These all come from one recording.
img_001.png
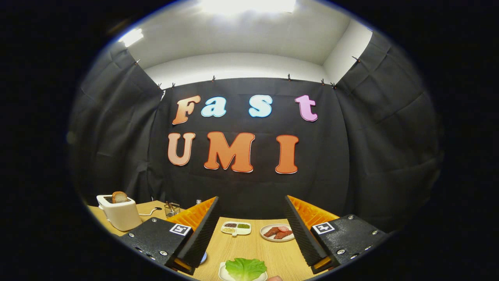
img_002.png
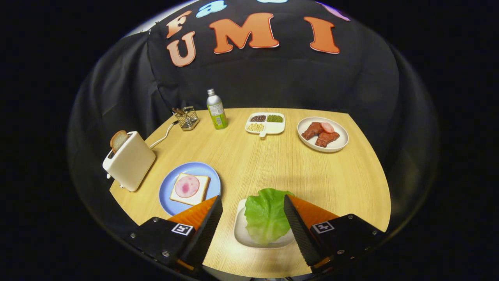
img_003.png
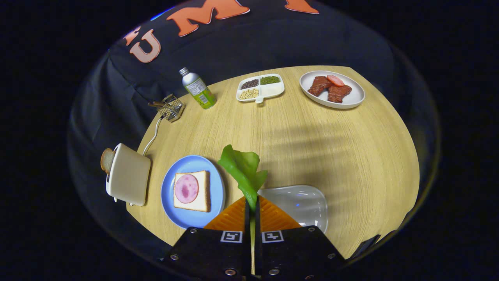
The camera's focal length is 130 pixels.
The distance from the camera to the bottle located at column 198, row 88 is 35 cm.
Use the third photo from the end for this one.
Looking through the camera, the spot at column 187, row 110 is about 111 cm away.
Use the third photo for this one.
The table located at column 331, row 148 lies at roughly 22 cm from the camera.
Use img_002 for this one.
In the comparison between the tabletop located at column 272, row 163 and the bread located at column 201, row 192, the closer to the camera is the bread.
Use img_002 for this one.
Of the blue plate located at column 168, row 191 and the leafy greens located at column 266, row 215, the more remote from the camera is the blue plate.
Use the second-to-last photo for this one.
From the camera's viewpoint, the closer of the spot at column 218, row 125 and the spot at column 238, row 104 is the spot at column 218, row 125.
